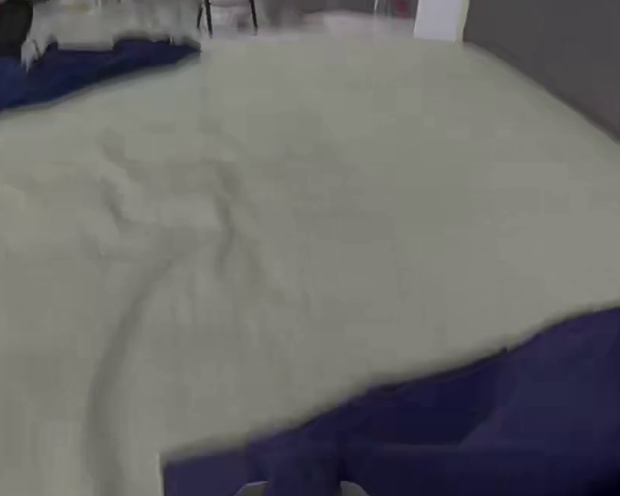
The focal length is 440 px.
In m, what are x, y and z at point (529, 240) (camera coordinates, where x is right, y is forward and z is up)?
(0.224, 0.414, 0.013)

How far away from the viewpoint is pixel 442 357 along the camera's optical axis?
0.30 meters

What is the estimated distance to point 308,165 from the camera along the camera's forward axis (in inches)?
19.09

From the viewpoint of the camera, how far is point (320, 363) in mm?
289

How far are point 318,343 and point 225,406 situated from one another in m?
0.08

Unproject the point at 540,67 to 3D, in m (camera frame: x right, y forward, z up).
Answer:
(0.519, 0.864, 0.427)

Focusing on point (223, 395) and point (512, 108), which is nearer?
point (223, 395)

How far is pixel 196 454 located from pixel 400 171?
0.37 meters

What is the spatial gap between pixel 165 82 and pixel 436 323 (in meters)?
0.60

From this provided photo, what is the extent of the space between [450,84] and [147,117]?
1.752ft

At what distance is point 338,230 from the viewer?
0.40 m

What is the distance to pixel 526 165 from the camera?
543 millimetres

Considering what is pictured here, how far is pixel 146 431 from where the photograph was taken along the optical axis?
24.0 cm

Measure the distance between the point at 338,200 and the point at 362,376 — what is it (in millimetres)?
202

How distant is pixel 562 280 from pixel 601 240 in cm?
11.6

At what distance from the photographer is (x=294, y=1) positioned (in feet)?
14.70

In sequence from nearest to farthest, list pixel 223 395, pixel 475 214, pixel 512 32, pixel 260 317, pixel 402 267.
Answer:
pixel 223 395 < pixel 260 317 < pixel 402 267 < pixel 475 214 < pixel 512 32

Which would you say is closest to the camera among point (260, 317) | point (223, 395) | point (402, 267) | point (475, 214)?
point (223, 395)

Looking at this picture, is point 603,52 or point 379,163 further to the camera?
point 603,52

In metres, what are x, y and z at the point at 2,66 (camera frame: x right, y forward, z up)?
(-0.601, 0.690, 0.387)

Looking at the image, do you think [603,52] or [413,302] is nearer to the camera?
[413,302]

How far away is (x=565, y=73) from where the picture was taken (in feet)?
2.61

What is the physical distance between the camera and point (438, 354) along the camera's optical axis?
300 millimetres
